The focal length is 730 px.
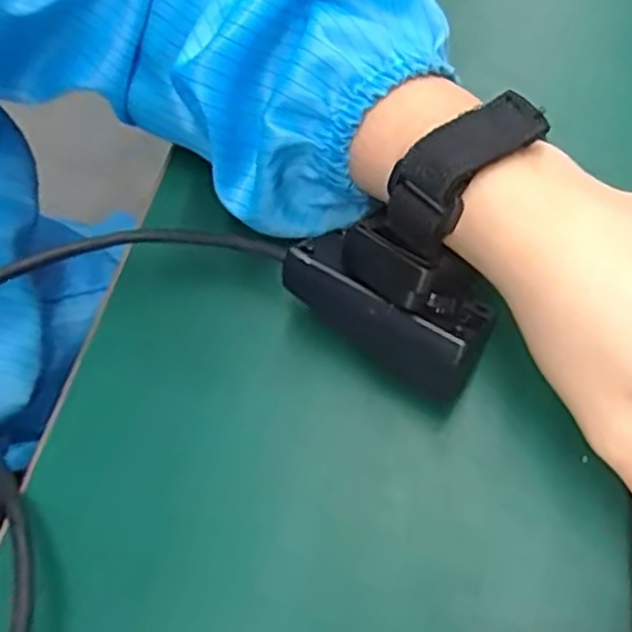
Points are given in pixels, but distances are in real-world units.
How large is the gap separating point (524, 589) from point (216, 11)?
0.218 m

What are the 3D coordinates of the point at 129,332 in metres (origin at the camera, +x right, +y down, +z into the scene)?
(-0.064, 0.004, 0.290)

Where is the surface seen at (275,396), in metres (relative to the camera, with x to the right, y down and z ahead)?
(-0.012, 0.027, 0.277)

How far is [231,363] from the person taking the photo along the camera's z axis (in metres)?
0.282

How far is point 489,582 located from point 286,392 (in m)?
0.094

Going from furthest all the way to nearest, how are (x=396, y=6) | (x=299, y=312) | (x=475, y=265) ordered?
1. (x=299, y=312)
2. (x=396, y=6)
3. (x=475, y=265)

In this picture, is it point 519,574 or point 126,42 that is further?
point 126,42

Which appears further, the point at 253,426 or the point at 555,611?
the point at 253,426

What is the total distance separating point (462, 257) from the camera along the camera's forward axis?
0.231m

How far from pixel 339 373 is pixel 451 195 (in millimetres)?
90

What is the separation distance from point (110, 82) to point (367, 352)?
0.461 ft

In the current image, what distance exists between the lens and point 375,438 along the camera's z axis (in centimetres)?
26.7

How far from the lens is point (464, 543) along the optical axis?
251 mm

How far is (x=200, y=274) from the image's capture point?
0.960 ft

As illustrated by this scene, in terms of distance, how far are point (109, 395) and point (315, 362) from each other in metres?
0.071

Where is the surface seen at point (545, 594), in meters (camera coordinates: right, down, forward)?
(0.076, 0.089, 0.242)

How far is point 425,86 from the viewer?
0.236 meters

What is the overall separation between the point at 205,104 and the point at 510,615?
189mm

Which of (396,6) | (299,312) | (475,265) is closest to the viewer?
(475,265)

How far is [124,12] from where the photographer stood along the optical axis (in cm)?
27.2

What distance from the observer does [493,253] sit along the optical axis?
0.215m

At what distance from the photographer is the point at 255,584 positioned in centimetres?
25.7

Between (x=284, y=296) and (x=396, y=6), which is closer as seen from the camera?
(x=396, y=6)
